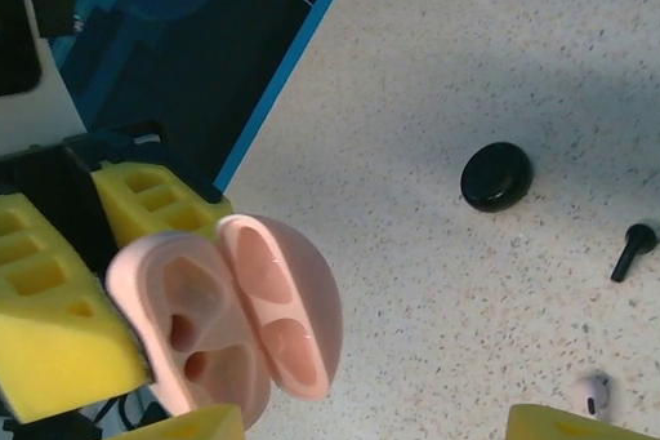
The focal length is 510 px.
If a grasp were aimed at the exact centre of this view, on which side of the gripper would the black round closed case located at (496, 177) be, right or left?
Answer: Right
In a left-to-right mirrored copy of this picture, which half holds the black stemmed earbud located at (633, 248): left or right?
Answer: Left
